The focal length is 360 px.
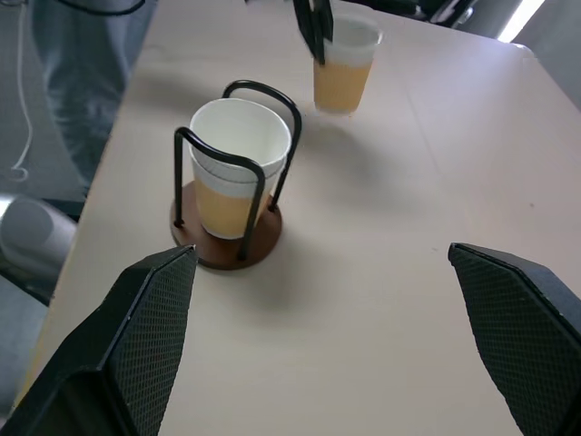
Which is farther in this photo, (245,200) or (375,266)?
(375,266)

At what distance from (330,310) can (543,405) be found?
23.6 centimetres

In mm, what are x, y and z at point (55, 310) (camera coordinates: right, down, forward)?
(-165, 66, 254)

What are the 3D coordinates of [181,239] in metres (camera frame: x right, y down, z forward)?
(-0.087, 0.018, 0.298)

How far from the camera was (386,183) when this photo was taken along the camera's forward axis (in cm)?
41.4

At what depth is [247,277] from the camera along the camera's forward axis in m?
0.298

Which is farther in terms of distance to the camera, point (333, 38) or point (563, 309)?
point (333, 38)

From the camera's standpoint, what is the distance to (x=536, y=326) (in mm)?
68

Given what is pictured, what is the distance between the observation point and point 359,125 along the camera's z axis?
0.469 meters

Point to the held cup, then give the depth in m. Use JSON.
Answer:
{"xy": [343, 68], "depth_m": 0.376}

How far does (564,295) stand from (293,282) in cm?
24.6

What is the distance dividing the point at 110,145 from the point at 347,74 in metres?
0.256

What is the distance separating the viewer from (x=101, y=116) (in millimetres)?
791

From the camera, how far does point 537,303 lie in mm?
68

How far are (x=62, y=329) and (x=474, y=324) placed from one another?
0.263 m

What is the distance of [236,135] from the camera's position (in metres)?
0.271

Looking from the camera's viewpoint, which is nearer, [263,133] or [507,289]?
[507,289]

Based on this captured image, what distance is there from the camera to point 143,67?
0.445 meters
